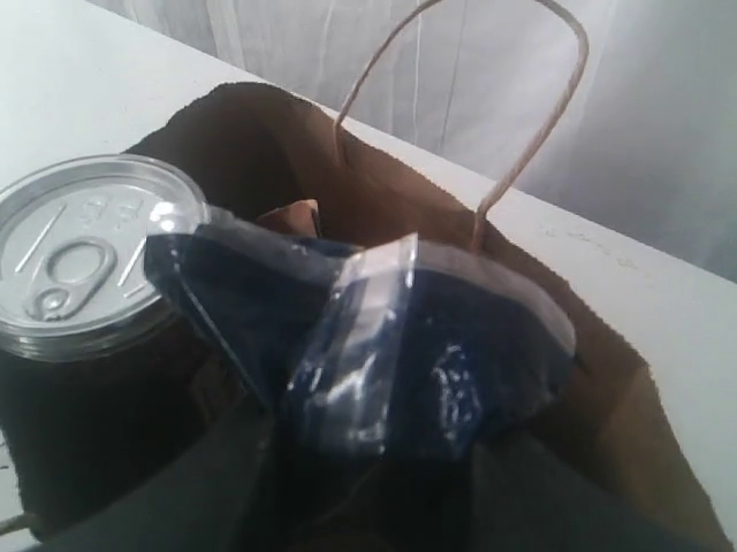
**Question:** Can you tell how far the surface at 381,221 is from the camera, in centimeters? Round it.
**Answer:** About 25 centimeters from the camera.

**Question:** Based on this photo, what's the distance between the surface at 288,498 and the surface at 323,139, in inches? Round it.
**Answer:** Roughly 8 inches in a straight line.

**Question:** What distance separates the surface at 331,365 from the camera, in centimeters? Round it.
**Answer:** I'd say 10 centimeters.

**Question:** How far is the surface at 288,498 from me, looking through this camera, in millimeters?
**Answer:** It's about 73 millimeters away.

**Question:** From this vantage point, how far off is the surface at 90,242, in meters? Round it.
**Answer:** Maybe 0.18 meters.

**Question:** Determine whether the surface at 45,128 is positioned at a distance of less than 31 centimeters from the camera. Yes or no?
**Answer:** no

